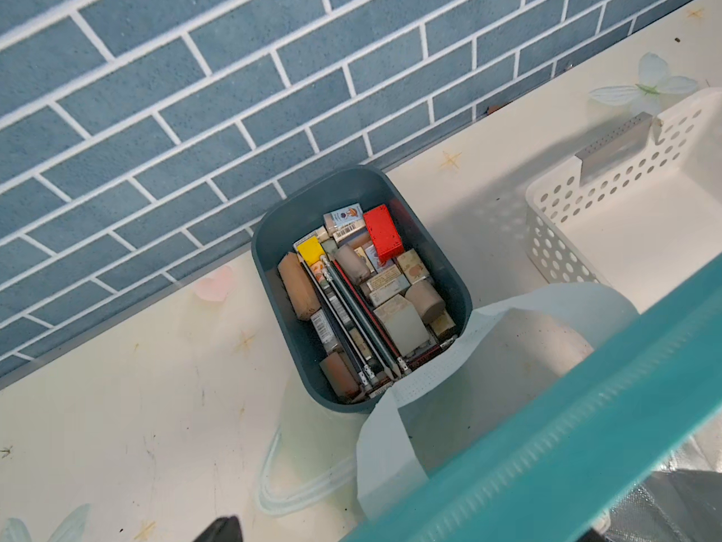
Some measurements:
How much left-right adjustment before the fingers are lined up with the small dark blue plastic bin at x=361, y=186?
(A) 0.04m right
(B) 0.04m left

(B) 0.04m left

Horizontal alignment with the white perforated basket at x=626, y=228 requires moving which way, left or right?
(A) right
(B) left

(A) right

Along the approach direction, how far must the gripper still advance to reach the small dark blue plastic bin?
(A) 0.39m
(B) 0.08m
(C) 0.04m
(D) 0.18m

(A) 0.39m

How far must you still advance to be level with the white perforated basket?
(A) 0.60m
(B) 0.33m
(C) 0.18m

(B) 0.33m

